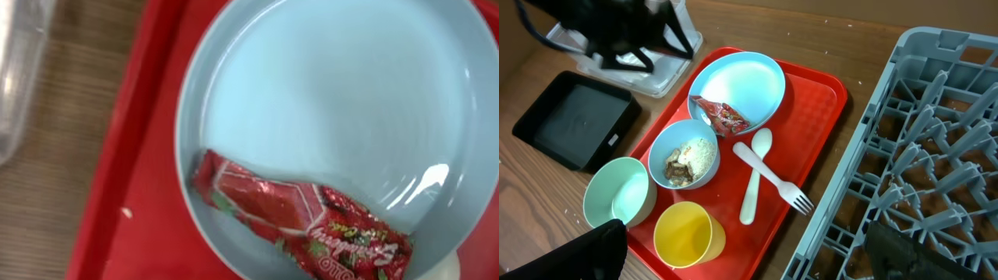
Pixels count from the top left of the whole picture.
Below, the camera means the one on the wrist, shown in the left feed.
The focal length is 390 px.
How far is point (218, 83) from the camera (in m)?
0.194
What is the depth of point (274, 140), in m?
0.209
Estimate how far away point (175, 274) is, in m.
0.214
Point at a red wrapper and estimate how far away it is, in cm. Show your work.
Pixel: (307, 232)
Edge pixels: (285, 251), (329, 187)
Apparent span = sqrt((329 - 285)^2 + (251 - 187)^2) = 78 px
Physical span: about 4.2 cm
Distance = focal length * physical span / apparent span = 390 * 4.2 / 78 = 21.0 cm
